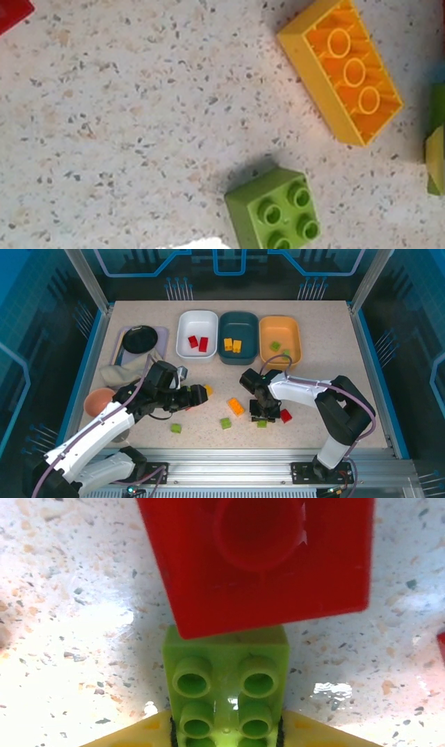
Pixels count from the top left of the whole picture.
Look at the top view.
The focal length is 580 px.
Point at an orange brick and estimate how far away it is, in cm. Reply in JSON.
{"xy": [341, 70], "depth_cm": 25.6}
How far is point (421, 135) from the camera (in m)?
0.325
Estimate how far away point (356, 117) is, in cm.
26.9
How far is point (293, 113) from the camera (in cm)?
27.0
